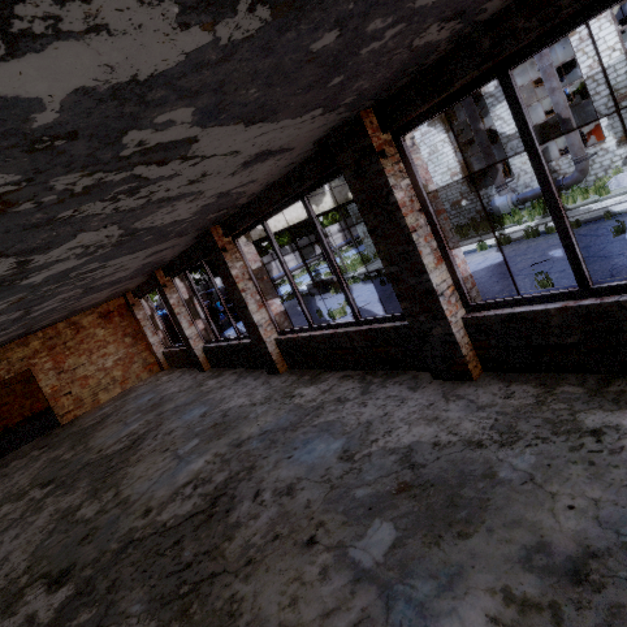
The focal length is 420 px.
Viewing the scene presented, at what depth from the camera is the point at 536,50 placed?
122 inches

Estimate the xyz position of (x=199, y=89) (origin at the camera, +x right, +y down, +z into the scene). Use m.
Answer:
(-0.62, -1.22, 2.18)

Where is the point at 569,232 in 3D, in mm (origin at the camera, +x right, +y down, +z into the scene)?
(2226, -717, 3548)

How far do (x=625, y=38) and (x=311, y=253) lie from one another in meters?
34.8

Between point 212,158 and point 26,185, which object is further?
point 212,158

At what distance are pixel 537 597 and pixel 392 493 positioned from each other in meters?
1.40

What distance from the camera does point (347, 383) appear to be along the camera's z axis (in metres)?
6.41

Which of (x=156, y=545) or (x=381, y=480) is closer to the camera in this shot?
(x=381, y=480)

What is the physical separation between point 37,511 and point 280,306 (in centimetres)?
539

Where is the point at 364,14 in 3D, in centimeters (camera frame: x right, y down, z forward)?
(28, -164, 216)

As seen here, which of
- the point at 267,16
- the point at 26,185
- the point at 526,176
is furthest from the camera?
the point at 526,176

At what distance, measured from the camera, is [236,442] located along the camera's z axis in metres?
6.18

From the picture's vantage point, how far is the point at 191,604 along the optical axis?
3487 millimetres

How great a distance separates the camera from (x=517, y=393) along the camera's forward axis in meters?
4.14

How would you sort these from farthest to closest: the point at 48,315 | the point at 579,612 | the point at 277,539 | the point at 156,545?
the point at 48,315 → the point at 156,545 → the point at 277,539 → the point at 579,612

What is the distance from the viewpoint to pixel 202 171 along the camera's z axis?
379 cm

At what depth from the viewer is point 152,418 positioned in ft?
32.1

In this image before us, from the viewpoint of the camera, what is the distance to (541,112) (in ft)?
108

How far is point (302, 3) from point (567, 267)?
10.9 meters

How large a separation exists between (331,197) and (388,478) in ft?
72.1

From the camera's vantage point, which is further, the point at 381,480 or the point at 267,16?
the point at 381,480

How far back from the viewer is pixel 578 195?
1876 cm

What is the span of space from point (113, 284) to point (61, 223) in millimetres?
7319
